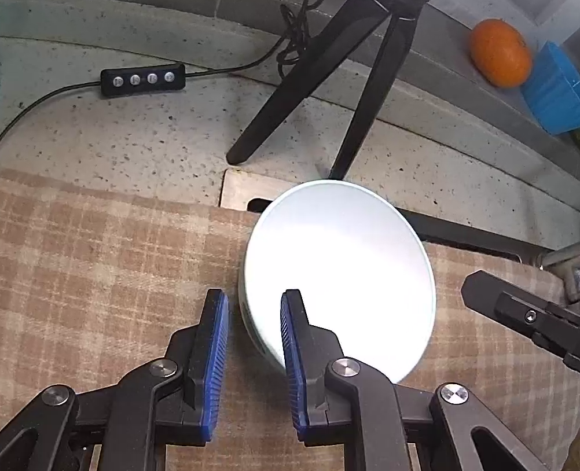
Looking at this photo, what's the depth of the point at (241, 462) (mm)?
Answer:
The camera is 173 mm from the point at (241, 462).
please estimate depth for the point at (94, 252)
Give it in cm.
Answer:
18.0 cm.
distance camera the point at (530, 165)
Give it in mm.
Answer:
Maybe 390 mm.
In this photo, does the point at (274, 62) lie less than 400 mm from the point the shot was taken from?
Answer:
Yes.
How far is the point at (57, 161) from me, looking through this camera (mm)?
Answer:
The point at (57, 161) sits about 213 mm away.
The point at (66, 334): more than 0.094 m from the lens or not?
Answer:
Yes.
